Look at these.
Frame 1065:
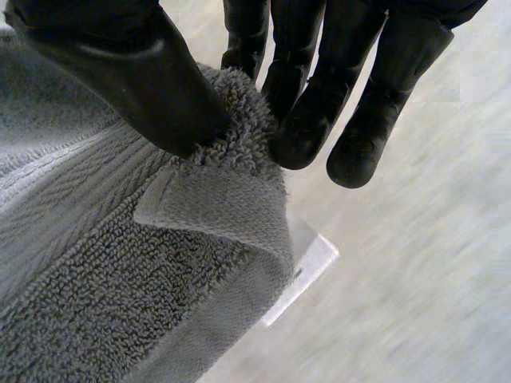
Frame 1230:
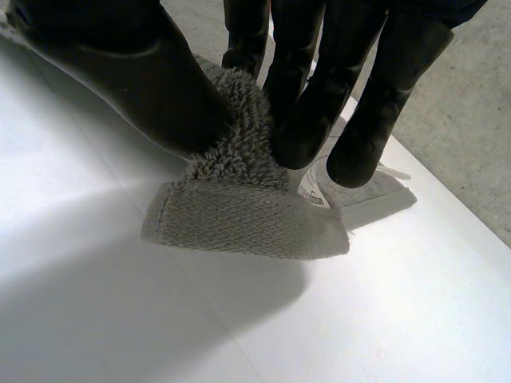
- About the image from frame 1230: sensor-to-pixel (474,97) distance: 50.4 cm.
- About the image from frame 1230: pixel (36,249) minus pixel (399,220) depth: -20.5 cm.
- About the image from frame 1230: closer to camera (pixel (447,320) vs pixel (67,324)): Pixel (67,324).
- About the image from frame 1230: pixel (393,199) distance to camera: 35.3 cm.
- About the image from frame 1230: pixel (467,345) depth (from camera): 23.8 cm.
